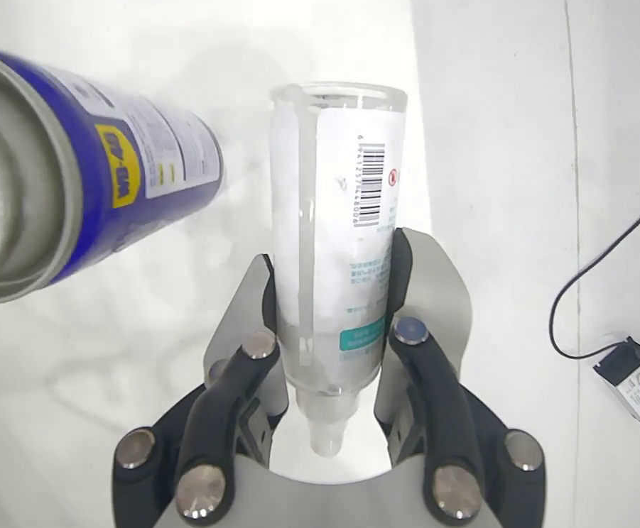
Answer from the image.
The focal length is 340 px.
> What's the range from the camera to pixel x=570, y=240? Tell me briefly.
Measured from the camera, pixel x=570, y=240 is 75.9 cm away.
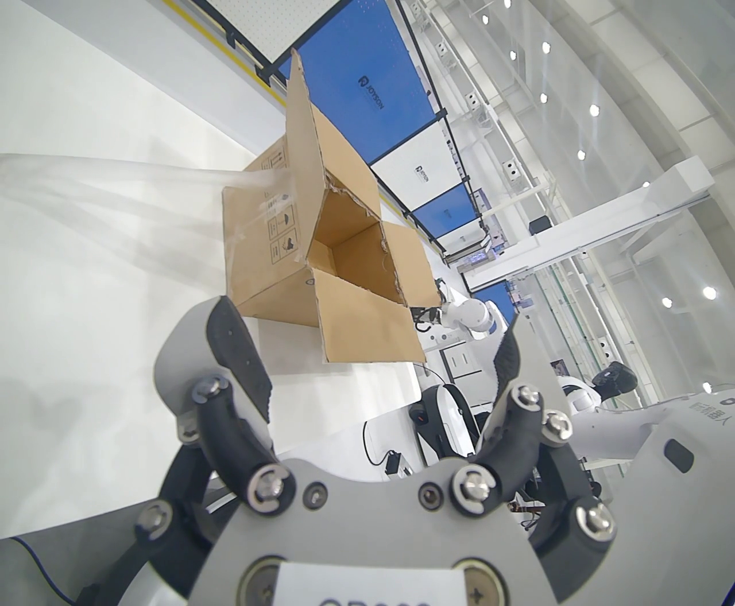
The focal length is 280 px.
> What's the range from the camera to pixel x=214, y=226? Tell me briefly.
Measured from the camera, pixel x=214, y=226 is 43.7 cm away.
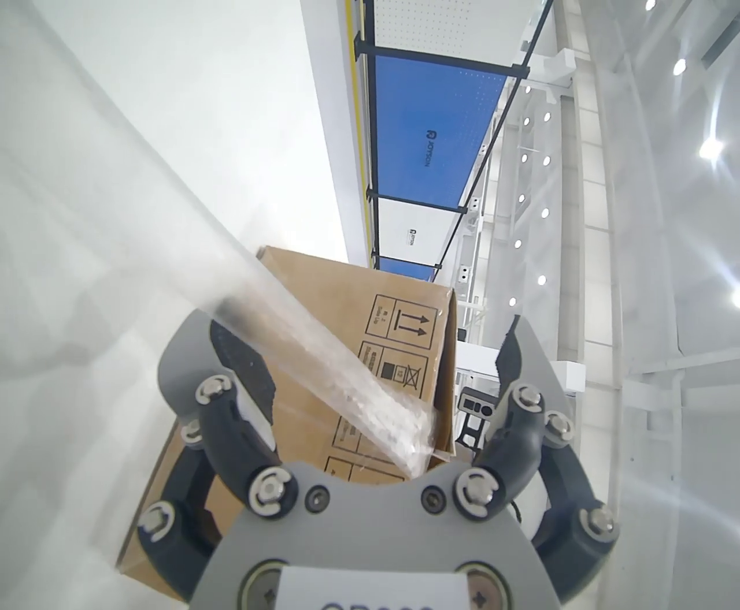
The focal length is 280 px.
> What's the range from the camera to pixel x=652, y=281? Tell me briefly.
Measured from the camera, pixel x=652, y=281 is 647.6 cm away.
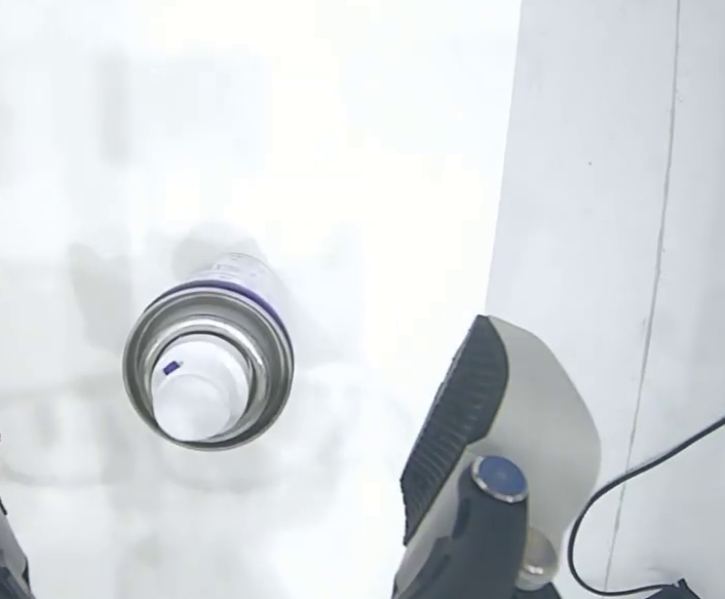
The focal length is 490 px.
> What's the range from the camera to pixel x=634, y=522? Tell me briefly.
Measured from the camera, pixel x=634, y=522 is 96.9 cm away.
